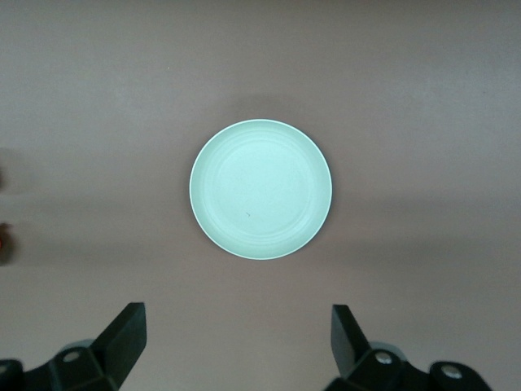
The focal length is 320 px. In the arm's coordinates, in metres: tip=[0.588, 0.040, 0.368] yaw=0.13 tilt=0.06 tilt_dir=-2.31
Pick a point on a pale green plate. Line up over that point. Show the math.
Pale green plate: pixel (261, 189)
Spot straight below the gripper: (264, 199)
Offset right in the picture ≈ -0.004 m
Offset up in the picture ≈ 0.017 m
Picture right, in the arm's axes = (cos(yaw), sin(yaw)) = (cos(0.13), sin(0.13)) = (0.992, 0.130)
Picture up, in the arm's axes = (-sin(yaw), cos(yaw)) = (-0.130, 0.992)
Move = offset right × picture right + offset up × picture up = -0.004 × (0.992, 0.130) + 0.017 × (-0.130, 0.992) = (-0.006, 0.016) m
Goal = tip + move = (0.588, 0.040) + (-0.006, 0.016) = (0.582, 0.056) m
Distance to move = √((-0.006)² + 0.016²) = 0.017 m
Lined up already (within 0.02 m)? 0.017 < 0.02, so yes
